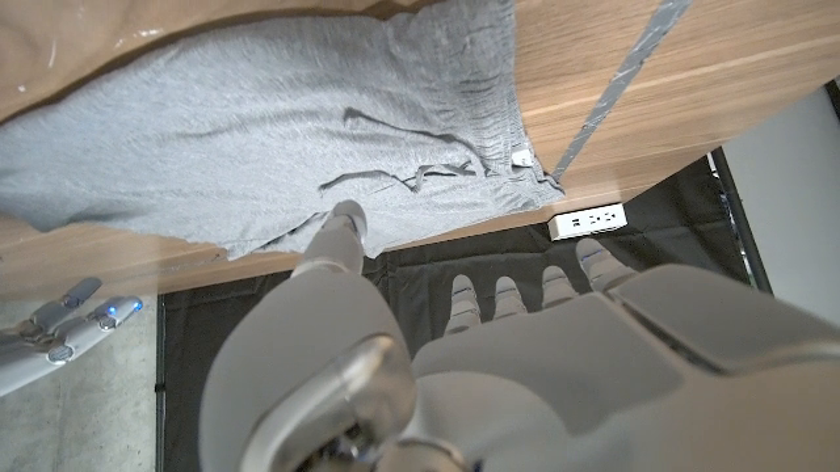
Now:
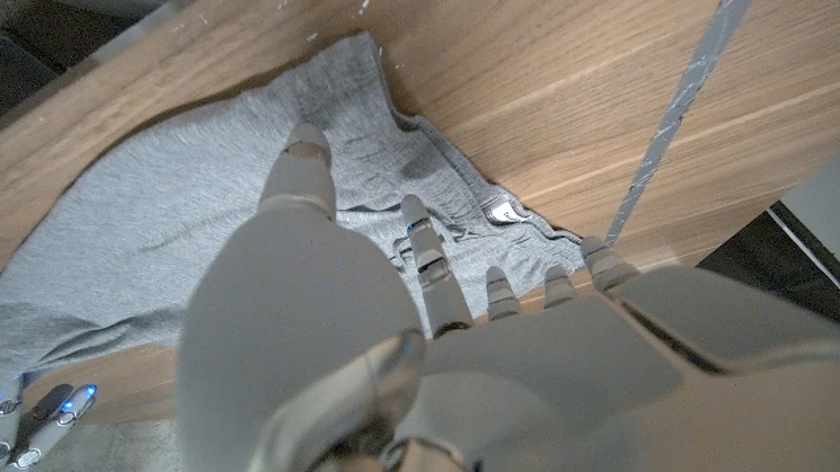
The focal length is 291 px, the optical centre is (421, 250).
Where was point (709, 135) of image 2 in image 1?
[666, 83]
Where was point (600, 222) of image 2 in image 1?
[550, 155]
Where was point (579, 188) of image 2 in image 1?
[533, 121]
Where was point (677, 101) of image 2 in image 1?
[641, 44]
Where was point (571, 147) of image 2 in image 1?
[528, 79]
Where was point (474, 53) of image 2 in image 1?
out of view
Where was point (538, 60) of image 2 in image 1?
out of view
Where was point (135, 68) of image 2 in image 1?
out of view
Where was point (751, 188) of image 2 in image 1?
[694, 137]
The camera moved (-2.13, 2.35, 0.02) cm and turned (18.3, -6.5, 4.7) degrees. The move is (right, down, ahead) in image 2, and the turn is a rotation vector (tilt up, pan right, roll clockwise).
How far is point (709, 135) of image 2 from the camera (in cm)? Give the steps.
Match in image 1: (666, 83)
Lens distortion: small, but non-square pixels can throw off triangulation
Estimated depth ~ 24.6 cm
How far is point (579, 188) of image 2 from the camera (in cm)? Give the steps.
Match in image 1: (533, 121)
Lens distortion: small, but non-square pixels can throw off triangulation
Estimated depth ~ 27.3 cm
